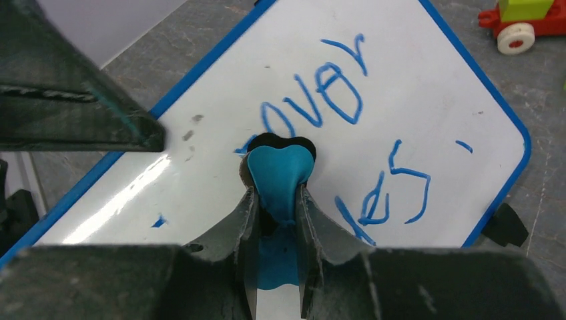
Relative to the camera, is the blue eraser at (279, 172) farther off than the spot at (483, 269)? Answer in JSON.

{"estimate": true}

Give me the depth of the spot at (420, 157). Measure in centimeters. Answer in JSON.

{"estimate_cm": 18.5}

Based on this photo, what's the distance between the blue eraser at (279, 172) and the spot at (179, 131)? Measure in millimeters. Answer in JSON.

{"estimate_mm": 53}

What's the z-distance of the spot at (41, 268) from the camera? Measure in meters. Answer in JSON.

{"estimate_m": 0.032}

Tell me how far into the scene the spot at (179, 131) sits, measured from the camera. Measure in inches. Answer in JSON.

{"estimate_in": 5.5}

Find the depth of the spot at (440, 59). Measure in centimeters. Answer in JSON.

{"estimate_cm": 19.3}

